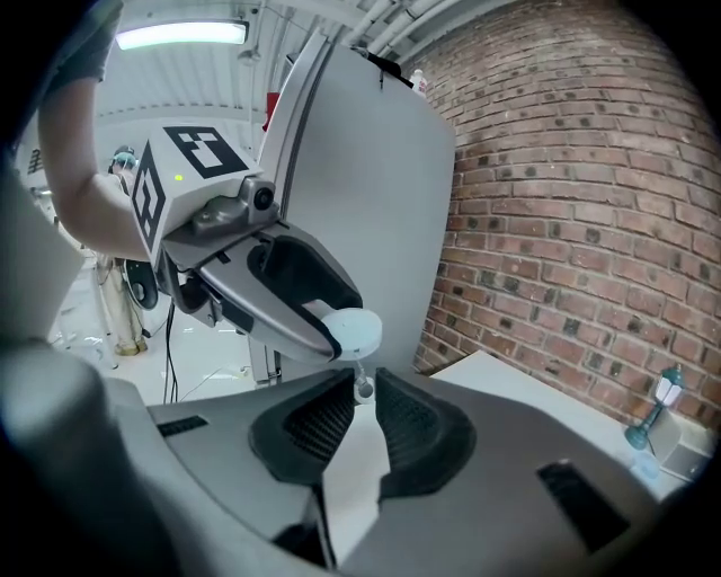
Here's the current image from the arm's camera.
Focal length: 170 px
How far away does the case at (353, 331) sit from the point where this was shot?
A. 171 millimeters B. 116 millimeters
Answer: B
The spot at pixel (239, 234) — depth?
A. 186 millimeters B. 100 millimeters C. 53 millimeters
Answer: B
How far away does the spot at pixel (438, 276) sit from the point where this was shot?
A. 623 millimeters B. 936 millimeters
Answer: A
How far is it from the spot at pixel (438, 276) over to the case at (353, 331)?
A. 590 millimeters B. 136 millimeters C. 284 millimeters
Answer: A
